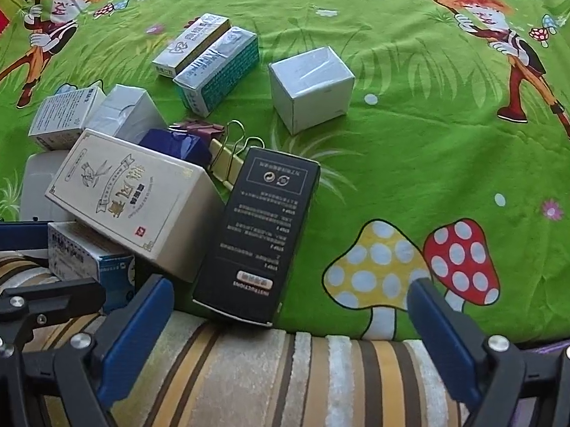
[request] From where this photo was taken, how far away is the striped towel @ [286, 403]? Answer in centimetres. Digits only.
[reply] 9.6
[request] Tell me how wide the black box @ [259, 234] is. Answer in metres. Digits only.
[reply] 0.038
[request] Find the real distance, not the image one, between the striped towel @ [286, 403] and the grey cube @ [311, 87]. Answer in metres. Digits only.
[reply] 0.161
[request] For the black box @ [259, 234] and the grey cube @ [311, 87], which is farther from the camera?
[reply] grey cube
